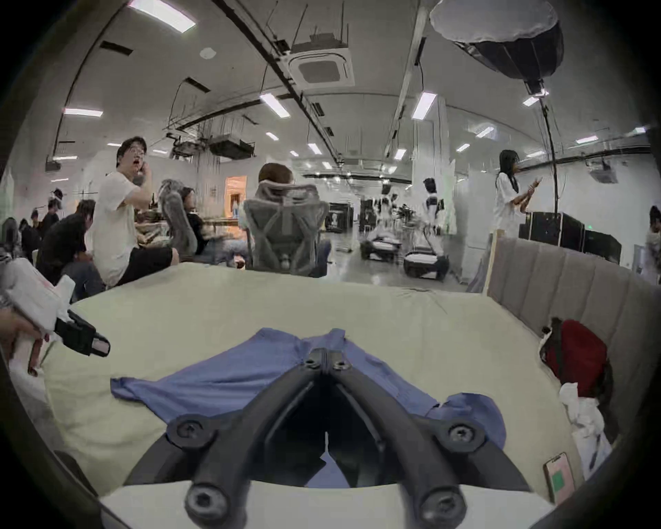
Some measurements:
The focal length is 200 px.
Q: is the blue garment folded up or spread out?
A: It's spread out loosely on the bed, not neatly folded.
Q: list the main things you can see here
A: A bed with a pale yellow cover, a blue garment, a padded grey headboard, a mesh office chair, several people and some robots in the background.
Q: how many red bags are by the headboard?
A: Just one.
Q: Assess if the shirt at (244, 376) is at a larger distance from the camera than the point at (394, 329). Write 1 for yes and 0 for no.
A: 0
